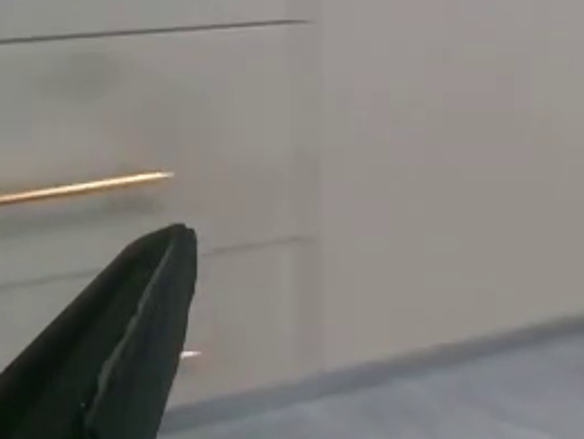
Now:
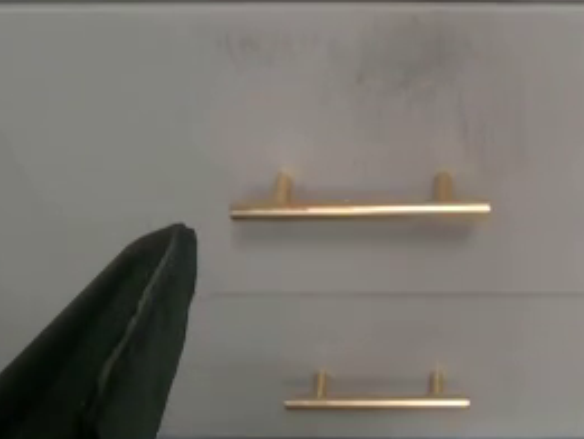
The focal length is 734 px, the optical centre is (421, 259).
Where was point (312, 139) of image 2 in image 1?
[21, 142]
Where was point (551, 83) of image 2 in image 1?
[184, 84]
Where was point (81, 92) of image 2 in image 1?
out of view
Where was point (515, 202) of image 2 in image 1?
[183, 175]
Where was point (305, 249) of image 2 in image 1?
[30, 237]
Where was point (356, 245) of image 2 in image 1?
[71, 227]
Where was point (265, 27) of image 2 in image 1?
out of view
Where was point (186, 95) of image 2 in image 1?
out of view
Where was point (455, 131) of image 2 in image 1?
[126, 124]
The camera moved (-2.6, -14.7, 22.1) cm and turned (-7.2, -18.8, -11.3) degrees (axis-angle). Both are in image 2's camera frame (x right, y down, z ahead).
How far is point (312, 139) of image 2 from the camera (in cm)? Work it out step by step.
Match in image 1: (21, 142)
Lens distortion: small
With the camera's turn undone = (21, 142) rotated by (7.2, 18.8, 11.3) degrees = (321, 14)
Disparity in y = 14 − 139 = -125 px
Pixels from centre = 14 − 259 = -245 px
Depth = (focal length × move down − pixels from centre × move ahead) ÷ disparity = (734 × (-14.7) − (-245) × 22.1) ÷ (-125) = (-10789.8 − (-5414.5)) ÷ (-125) = -5375.3 ÷ (-125) = 43.0 cm
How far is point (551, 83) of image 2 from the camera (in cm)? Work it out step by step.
Match in image 1: (184, 84)
Lens distortion: small
With the camera's turn undone = (184, 84) rotated by (7.2, 18.8, 11.3) degrees = (474, -27)
Disparity in y = -27 − 83 = -110 px
Pixels from centre = -27 − 259 = -286 px
Depth = (focal length × move down − pixels from centre × move ahead) ÷ disparity = (734 × (-14.7) − (-286) × 22.1) ÷ (-110) = (-10789.8 − (-6320.6)) ÷ (-110) = -4469.2 ÷ (-110) = 40.6 cm
